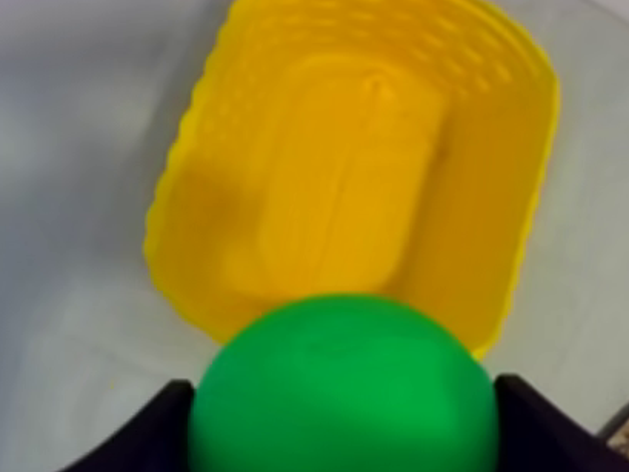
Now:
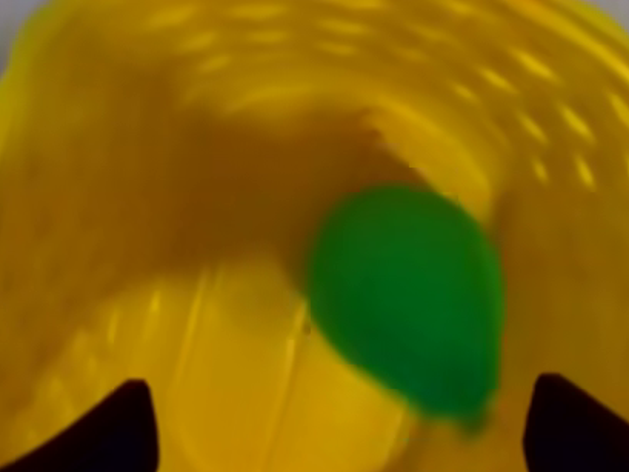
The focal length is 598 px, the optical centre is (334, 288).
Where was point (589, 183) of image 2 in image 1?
[486, 88]
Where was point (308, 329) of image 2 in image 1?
[342, 185]
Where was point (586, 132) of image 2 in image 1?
[478, 59]
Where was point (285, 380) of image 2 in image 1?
[330, 214]
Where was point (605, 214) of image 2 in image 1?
[493, 99]
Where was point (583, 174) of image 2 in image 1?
[482, 84]
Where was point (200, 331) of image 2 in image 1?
[283, 183]
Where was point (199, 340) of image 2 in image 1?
[282, 188]
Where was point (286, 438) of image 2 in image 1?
[330, 253]
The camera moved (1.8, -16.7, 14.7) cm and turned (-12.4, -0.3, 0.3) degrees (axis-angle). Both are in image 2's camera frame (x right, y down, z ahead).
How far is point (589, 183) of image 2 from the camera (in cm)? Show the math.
In image 1: (486, 88)
Lens distortion: too large to triangulate
Depth ≈ 16.9 cm
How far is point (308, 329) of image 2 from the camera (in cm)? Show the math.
In image 1: (342, 185)
Lens distortion: small
With the camera's turn undone = (342, 185) rotated by (12.4, 0.3, -0.3) degrees = (345, 44)
Disparity in y = 44 - 329 = -285 px
Pixels from centre = 44 - 288 = -244 px
Depth = (focal length · move down - pixels from centre · move ahead) / disparity = (598 · (-16.7) - (-244) · 14.7) / (-285) = (-9986.6 - (-3586.8)) / (-285) = -6399.8 / (-285) = 22.5 cm
